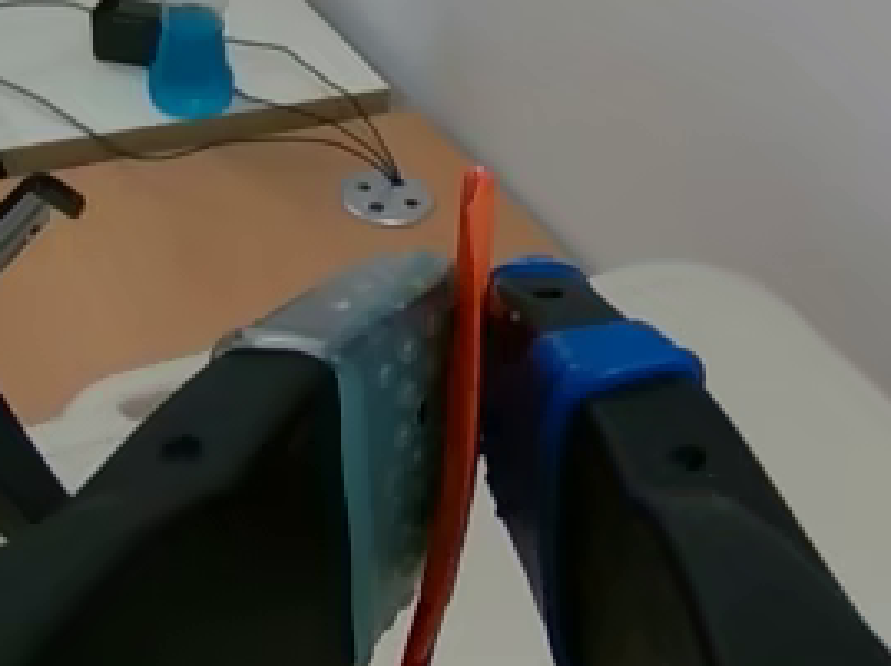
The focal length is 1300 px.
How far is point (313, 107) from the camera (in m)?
1.130
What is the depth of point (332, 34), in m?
1.232
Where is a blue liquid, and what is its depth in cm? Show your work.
Position in the image: (193, 77)
Opposite edges: (192, 8), (192, 117)
Span in pixels = 117 - 8 = 109 px
Real span ≈ 9.0 cm
Depth = focal length * real span / span in pixels = 1300 * 9.0 / 109 = 107.3 cm
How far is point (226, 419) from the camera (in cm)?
9.1
